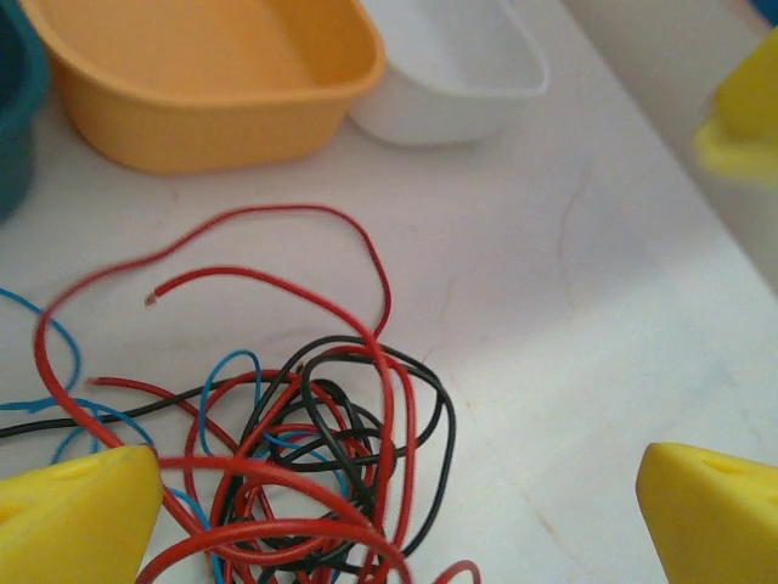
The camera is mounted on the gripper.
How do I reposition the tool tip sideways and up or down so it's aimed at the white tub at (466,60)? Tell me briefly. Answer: 6.1 cm right and 7.4 cm up should do it.
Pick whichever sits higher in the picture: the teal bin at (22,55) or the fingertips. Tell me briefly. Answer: The teal bin at (22,55) is higher in the picture.
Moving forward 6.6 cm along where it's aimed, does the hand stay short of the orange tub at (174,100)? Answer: Yes.
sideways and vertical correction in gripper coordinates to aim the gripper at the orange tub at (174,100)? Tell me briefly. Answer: Move the gripper 8.8 cm left and 5.9 cm up.
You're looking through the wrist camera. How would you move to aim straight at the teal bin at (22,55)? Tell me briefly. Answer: 13.4 cm left and 7.5 cm up, roughly.
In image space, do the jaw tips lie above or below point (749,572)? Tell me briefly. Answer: In the picture, the jaw tips are above point (749,572).
